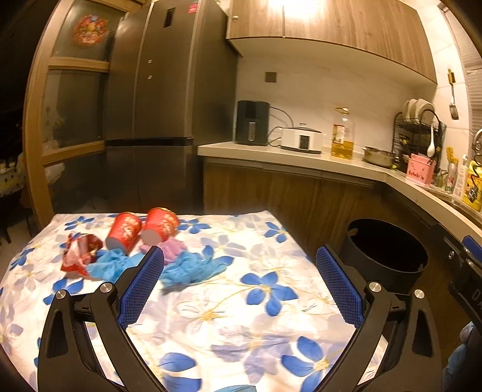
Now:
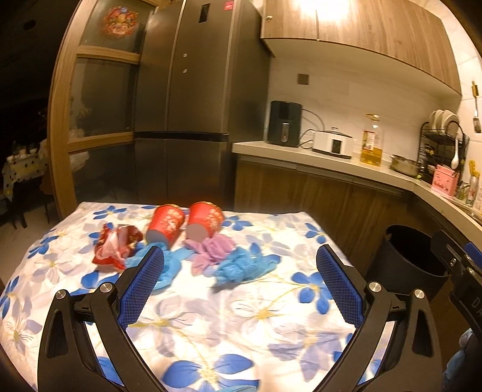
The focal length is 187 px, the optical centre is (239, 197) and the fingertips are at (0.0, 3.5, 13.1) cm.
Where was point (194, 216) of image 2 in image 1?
[148, 222]
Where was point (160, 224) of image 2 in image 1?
[117, 231]
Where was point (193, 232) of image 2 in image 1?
[148, 238]
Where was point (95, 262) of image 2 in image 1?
[63, 269]
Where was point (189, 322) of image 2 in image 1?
[139, 322]
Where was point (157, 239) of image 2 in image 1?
[115, 246]
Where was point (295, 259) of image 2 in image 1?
[249, 260]
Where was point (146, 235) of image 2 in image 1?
[106, 242]
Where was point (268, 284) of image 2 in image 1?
[216, 286]
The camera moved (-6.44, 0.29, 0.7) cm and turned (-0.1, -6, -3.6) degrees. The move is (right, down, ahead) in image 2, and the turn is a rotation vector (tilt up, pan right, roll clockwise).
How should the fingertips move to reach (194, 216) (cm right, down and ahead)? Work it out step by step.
Match in image 1: (148, 222)
Lens distortion: too large to triangulate
Estimated depth ≈ 36.4 cm
Right of the camera ≈ -9.0 cm
Down from the camera ≈ 3.9 cm
From the fingertips = (right, down, depth) - fingertips = (-9.0, 3.9, 36.4) - (0.0, 3.5, 13.1) = (-9.0, 0.4, 23.3) cm
Is that point where the fingertips would close? no
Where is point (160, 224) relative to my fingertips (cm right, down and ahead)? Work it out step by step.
Match in image 1: (117, 231)
Lens distortion: too large to triangulate
Estimated depth ≈ 32.2 cm
Right of the camera ≈ -14.7 cm
Down from the camera ≈ 5.0 cm
From the fingertips = (right, down, depth) - fingertips = (-14.7, 5.0, 32.2) - (0.0, 3.5, 13.1) = (-14.7, 1.5, 19.1) cm
Is that point where the fingertips would close? no
